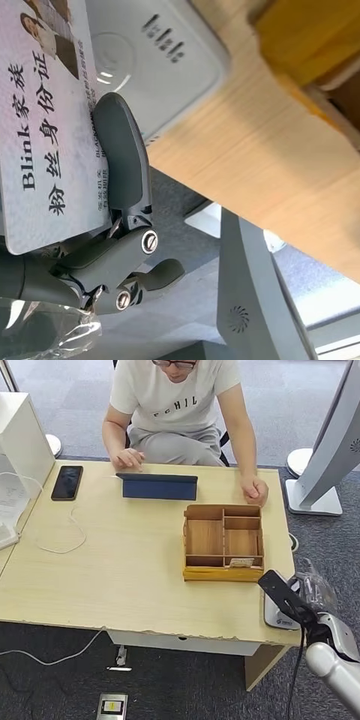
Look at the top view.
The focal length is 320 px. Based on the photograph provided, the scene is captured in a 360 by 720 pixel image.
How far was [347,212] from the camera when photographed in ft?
1.019

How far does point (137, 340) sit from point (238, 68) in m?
3.046

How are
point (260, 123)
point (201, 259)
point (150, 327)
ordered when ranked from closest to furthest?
point (260, 123)
point (201, 259)
point (150, 327)

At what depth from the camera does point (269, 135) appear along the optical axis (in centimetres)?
22.2

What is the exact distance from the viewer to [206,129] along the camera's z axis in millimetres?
208

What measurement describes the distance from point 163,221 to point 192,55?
1447 mm

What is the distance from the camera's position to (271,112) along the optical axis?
0.207 metres

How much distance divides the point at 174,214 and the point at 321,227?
122.9cm

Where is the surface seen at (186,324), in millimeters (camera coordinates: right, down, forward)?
(48, 1206, 2702)

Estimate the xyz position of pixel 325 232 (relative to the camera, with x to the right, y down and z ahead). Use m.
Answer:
(0.137, 0.051, 0.332)

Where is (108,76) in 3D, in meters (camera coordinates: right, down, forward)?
(-0.031, -0.044, 0.136)

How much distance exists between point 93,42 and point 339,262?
0.368 metres

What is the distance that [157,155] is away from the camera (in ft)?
0.713

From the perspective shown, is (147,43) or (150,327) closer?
(147,43)

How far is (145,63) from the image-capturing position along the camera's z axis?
135mm

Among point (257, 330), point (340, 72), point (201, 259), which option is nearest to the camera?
point (340, 72)

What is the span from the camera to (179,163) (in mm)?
226

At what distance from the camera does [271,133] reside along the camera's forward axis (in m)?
0.221

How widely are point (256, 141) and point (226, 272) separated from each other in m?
1.135

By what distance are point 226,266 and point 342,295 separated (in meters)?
1.804

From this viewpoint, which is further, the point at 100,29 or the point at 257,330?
the point at 257,330

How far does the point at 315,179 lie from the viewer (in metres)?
0.266

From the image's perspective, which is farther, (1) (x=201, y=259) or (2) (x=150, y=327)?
(2) (x=150, y=327)
